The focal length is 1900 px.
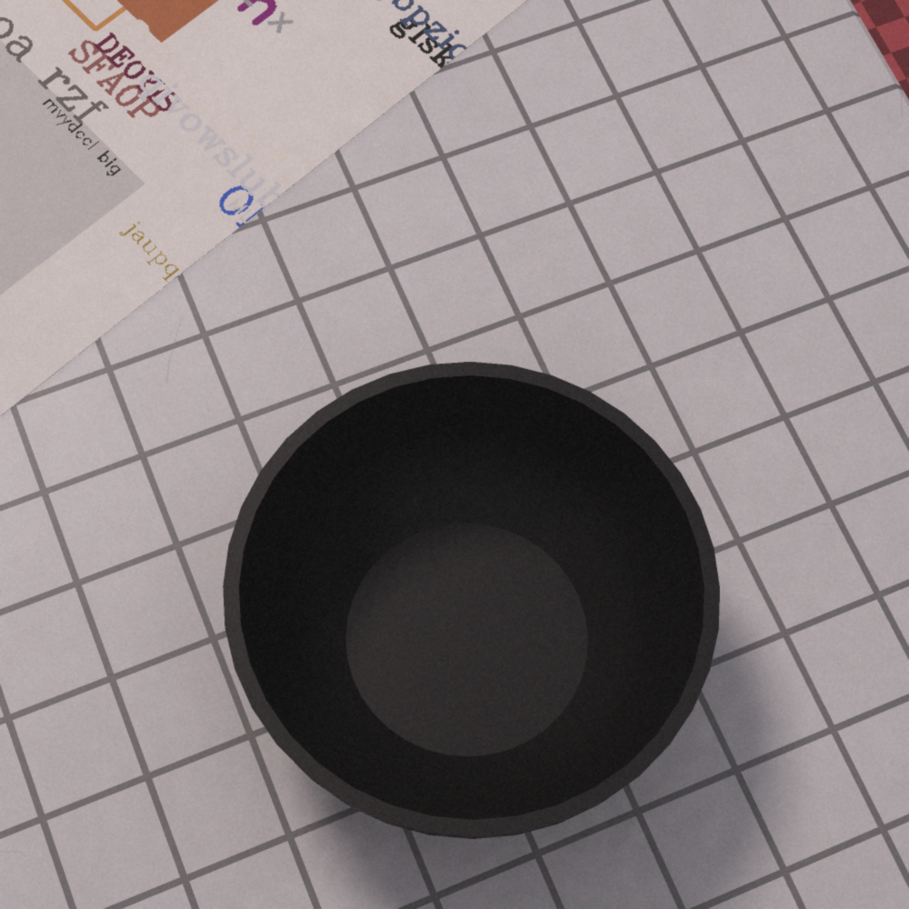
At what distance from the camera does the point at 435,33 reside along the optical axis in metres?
0.449

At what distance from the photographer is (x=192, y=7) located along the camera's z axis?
45.0 cm

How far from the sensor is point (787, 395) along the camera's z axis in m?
0.416

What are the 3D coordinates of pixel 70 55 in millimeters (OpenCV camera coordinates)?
(-90, -93, 444)

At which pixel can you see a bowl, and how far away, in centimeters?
(471, 599), 39.2 centimeters

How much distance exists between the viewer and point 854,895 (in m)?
0.375

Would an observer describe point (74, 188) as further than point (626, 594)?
Yes

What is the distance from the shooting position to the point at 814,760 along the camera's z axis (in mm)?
386

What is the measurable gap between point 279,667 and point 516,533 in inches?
2.36

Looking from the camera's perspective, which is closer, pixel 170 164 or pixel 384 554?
pixel 384 554

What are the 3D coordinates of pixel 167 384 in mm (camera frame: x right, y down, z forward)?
(-62, -15, 413)

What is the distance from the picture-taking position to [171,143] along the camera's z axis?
1.430ft

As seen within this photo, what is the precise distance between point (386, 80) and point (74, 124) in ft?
0.239

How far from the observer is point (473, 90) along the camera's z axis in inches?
17.46

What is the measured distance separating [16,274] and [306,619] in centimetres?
10.7

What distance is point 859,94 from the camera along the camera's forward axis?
44.6 centimetres

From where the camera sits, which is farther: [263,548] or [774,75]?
[774,75]

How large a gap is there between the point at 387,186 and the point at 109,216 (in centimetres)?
6.3
